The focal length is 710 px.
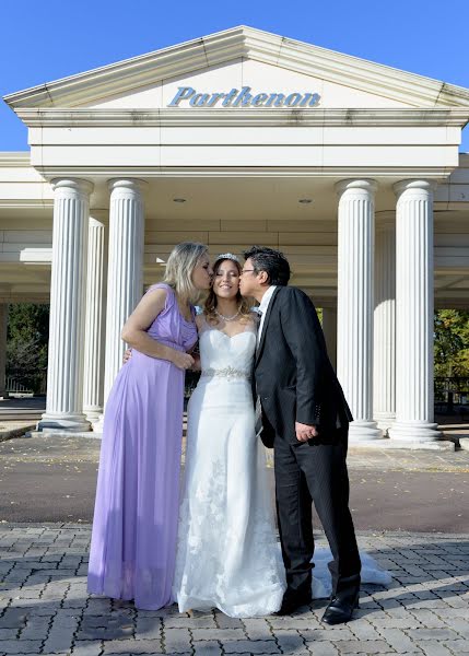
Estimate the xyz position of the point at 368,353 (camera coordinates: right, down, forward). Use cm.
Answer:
(278, 53, 1465)

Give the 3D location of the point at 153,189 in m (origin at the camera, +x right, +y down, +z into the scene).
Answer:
(-1.83, -3.13, 16.03)

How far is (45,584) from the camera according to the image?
15.3ft

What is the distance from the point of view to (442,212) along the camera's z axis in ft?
55.4

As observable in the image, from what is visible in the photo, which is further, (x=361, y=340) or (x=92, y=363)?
(x=92, y=363)

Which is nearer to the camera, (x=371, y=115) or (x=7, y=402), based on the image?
(x=371, y=115)

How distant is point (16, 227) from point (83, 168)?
4.54 meters

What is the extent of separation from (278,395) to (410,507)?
4.48 m

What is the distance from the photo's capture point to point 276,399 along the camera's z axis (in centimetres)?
413

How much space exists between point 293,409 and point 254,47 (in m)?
12.5

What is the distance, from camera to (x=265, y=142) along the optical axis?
14.7 meters

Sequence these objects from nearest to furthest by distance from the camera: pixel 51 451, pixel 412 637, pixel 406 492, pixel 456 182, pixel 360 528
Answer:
pixel 412 637 → pixel 360 528 → pixel 406 492 → pixel 51 451 → pixel 456 182

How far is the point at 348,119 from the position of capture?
14539 millimetres

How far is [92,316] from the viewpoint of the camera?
17.8m

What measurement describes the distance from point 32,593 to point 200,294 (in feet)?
7.12

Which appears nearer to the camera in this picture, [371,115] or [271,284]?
[271,284]

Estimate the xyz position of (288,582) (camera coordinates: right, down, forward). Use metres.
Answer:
(0.32, 1.53, 4.26)

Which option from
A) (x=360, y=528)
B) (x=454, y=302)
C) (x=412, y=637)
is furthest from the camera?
(x=454, y=302)

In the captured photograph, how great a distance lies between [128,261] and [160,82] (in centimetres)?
385

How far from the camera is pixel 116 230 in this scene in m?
15.1

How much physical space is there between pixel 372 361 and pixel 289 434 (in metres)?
10.9

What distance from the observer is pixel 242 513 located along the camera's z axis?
13.6ft

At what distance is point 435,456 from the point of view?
42.7ft
